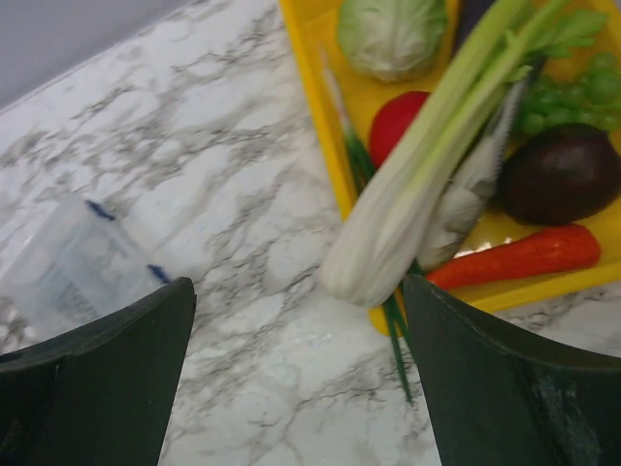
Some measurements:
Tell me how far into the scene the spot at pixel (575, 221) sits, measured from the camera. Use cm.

30.4 cm

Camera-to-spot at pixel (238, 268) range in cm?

39.5 cm

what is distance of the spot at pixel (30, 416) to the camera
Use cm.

6.4 cm

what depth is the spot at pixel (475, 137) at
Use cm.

28.2 cm

